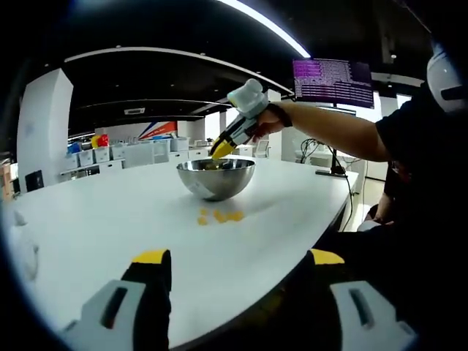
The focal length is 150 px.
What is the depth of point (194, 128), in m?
6.167
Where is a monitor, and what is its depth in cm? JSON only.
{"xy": [322, 80], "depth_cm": 80.8}
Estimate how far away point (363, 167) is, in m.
2.236
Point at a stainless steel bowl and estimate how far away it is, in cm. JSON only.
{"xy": [213, 179], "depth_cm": 30.8}
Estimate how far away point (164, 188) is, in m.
0.485
